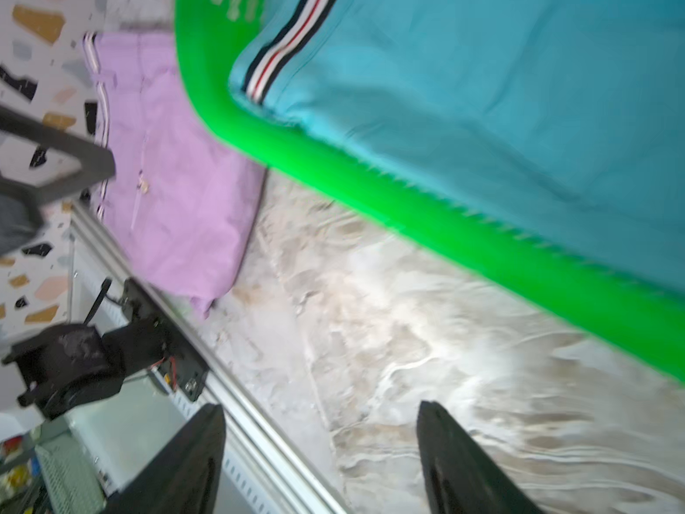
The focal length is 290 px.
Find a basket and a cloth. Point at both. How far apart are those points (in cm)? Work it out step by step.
Basket: pixel (513, 263), depth ≈ 11.2 cm
Cloth: pixel (178, 201), depth ≈ 31.5 cm
Gap in the image plane ≈ 23.4 cm
Depth gap = 31.5 − 11.2 = 20.3 cm
Distance = √(gap in the image plane² + depth gap²) = √(23.4² + 20.3²) = 31.0 cm
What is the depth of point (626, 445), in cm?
17.4
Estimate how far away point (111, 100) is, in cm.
36.0
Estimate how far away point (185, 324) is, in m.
0.404
